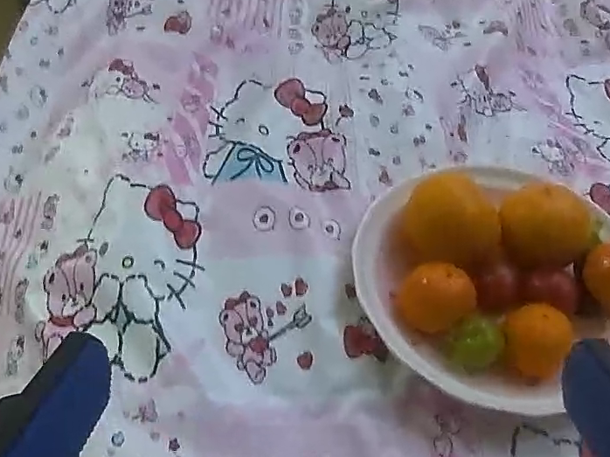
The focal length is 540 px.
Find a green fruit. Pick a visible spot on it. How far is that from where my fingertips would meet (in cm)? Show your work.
Where the fingertips would meet: pixel (333, 326), depth ~ 13.1 cm
Green fruit: pixel (474, 344), depth ~ 27.4 cm
Forward = object depth - fingertip depth = 27.4 - 13.1 = 14.3 cm
Right of the fingertips ~ 7.5 cm
Down from the fingertips ~ 5.0 cm
Distance = sqrt(forward**2 + right**2 + down**2) = sqrt(14.3**2 + 7.5**2 + 5.0**2) = 16.9 cm
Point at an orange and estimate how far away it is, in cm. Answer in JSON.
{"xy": [537, 328], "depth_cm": 27.3}
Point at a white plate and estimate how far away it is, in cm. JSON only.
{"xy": [377, 266], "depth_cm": 32.2}
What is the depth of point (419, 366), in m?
0.26
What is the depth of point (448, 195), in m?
0.32
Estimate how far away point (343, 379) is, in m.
0.27
